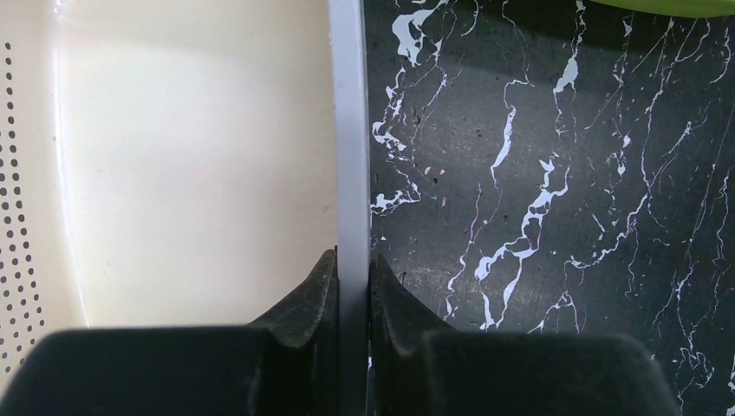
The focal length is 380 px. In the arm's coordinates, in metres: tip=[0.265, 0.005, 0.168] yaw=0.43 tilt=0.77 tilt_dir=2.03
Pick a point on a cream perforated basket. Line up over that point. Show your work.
Cream perforated basket: pixel (169, 192)
Where the gripper would land: (366, 215)
Gap right in the picture ≈ -0.154 m
Gap up in the picture ≈ 0.019 m
Picture right, in the arm's axes = (cos(yaw), sin(yaw)) = (cos(0.43), sin(0.43)) = (0.909, 0.417)
Picture up, in the arm's axes = (-sin(yaw), cos(yaw)) = (-0.417, 0.909)
Move = gap right × picture right + gap up × picture up = -0.154 × (0.909, 0.417) + 0.019 × (-0.417, 0.909) = (-0.148, -0.047) m
Goal = tip + move = (0.265, 0.005) + (-0.148, -0.047) = (0.117, -0.042) m
Distance to move = √((-0.148)² + (-0.047)²) = 0.155 m
Lined up before moving (within 0.02 m)? 0.155 ≥ 0.02, so no
